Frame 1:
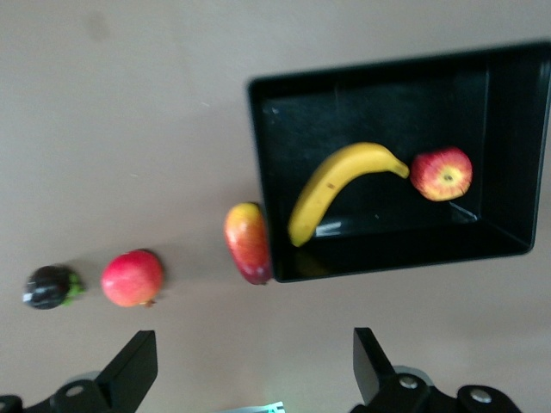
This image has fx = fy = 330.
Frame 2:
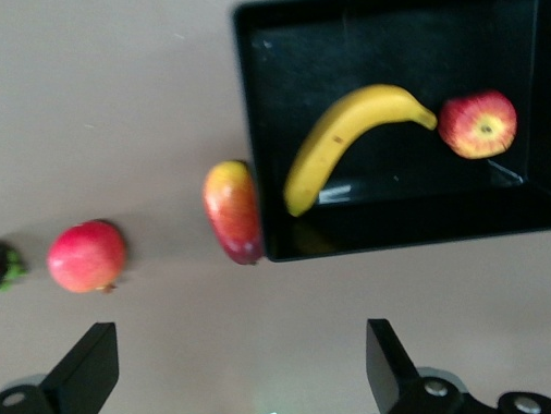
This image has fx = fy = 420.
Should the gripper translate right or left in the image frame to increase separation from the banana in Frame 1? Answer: left
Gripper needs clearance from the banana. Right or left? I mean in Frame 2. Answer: left
